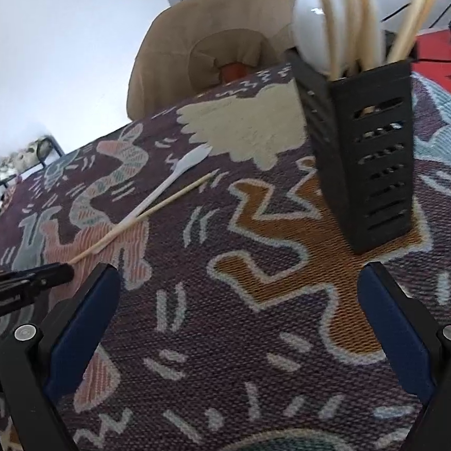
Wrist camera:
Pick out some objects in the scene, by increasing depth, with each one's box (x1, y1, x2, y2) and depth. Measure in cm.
1. black utensil holder: [287, 48, 414, 254], 14.2 cm
2. white spoon: [118, 144, 212, 225], 36.1 cm

